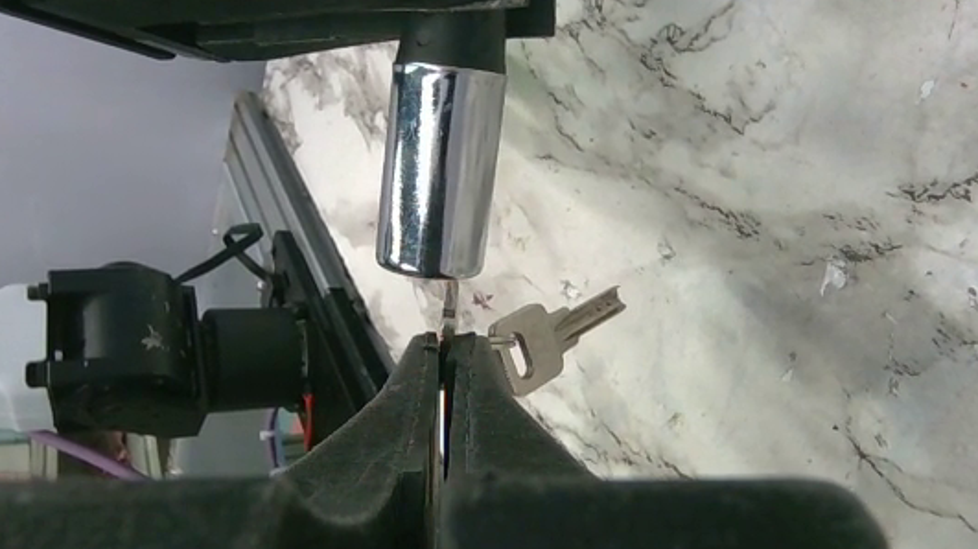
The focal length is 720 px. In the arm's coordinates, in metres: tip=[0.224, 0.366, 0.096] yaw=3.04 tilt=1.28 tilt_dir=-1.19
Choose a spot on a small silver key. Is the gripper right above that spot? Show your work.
Small silver key: at (544, 336)
Spot straight below the gripper: (540, 351)
Error right in the image ≈ 0.004 m
Error up in the image ≈ 0.003 m
Image right, in the arm's axes = (cos(yaw), sin(yaw)) = (cos(3.04), sin(3.04)) = (-0.995, 0.101)
Image up, in the arm's axes = (-sin(yaw), cos(yaw)) = (-0.101, -0.995)
Move = error right * image right + error up * image up = 0.004 * (-0.995, 0.101) + 0.003 * (-0.101, -0.995) = (-0.004, -0.003) m
New position = tip + move = (0.224, 0.366) + (-0.004, -0.003) = (0.220, 0.363) m
Length of the move = sqrt((-0.004)^2 + (-0.003)^2) = 0.005 m
Lined up (within 0.02 m)? 0.005 < 0.02, so yes
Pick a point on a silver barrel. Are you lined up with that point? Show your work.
Silver barrel: at (446, 109)
Spot straight below the gripper: (540, 351)
Error right in the image ≈ 0.023 m (measured parallel to the ground, though from here the point appears left of the landing spot)
Error up in the image ≈ 0.043 m
Image right, in the arm's axes = (cos(yaw), sin(yaw)) = (cos(3.04), sin(3.04)) = (-0.995, 0.101)
Image up, in the arm's axes = (-sin(yaw), cos(yaw)) = (-0.101, -0.995)
Move = error right * image right + error up * image up = 0.023 * (-0.995, 0.101) + 0.043 * (-0.101, -0.995) = (-0.027, -0.040) m
New position = tip + move = (0.224, 0.366) + (-0.027, -0.040) = (0.197, 0.326) m
Length of the move = sqrt((-0.027)^2 + (-0.040)^2) = 0.048 m
Lined up (within 0.02 m)? 0.048 >= 0.02, so no
